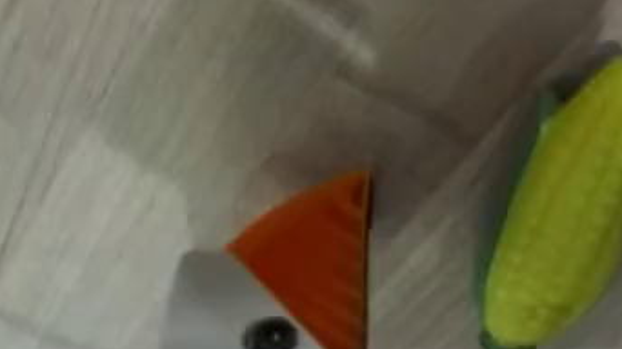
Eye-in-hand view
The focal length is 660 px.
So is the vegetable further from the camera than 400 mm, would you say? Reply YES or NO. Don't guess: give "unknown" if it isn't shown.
NO

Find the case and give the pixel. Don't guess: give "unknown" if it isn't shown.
unknown

